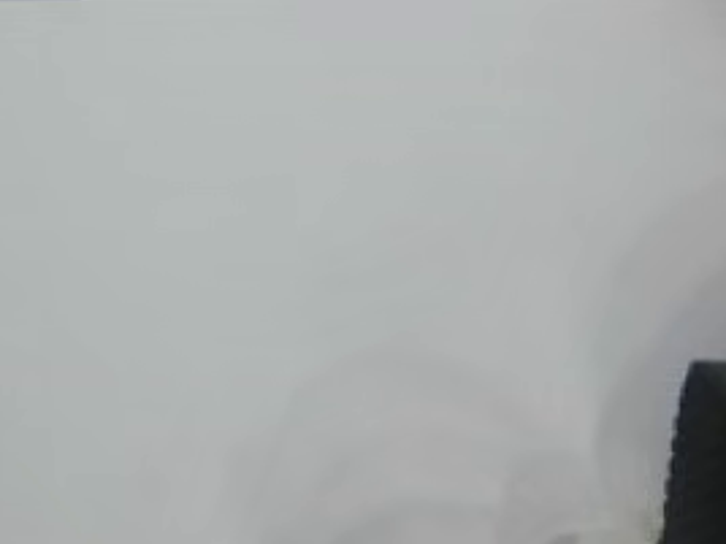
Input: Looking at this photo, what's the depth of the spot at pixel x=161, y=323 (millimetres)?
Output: 402 millimeters
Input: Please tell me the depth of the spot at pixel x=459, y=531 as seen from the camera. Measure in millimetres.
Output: 369 millimeters
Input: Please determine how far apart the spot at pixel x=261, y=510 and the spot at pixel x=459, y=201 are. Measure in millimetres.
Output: 127 millimeters
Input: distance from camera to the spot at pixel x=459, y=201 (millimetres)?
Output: 444 millimeters
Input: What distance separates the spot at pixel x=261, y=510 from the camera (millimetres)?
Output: 367 millimeters
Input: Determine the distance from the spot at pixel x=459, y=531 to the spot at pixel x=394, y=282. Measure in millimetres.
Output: 82 millimeters
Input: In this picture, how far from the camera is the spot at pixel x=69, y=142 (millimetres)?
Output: 446 millimeters
